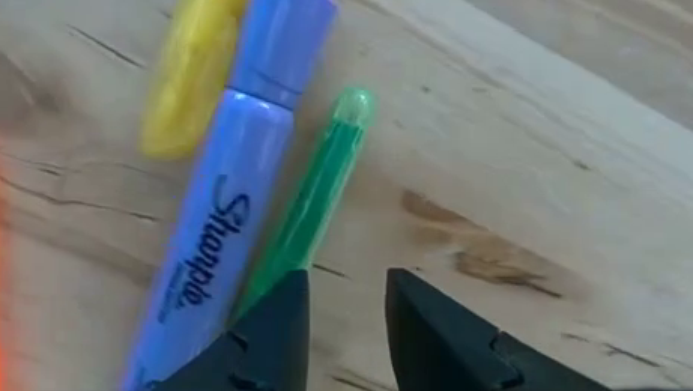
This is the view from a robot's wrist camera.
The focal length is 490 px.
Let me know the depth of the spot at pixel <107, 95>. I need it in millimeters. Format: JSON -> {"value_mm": 105}
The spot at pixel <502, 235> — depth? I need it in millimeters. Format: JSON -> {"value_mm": 124}
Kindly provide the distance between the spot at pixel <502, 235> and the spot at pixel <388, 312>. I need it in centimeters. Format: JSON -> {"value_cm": 4.1}
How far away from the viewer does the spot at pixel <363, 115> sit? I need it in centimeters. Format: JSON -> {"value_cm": 11.3}
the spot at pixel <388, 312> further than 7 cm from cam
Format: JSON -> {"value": true}
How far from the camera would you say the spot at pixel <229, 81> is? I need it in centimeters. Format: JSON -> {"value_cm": 10.5}
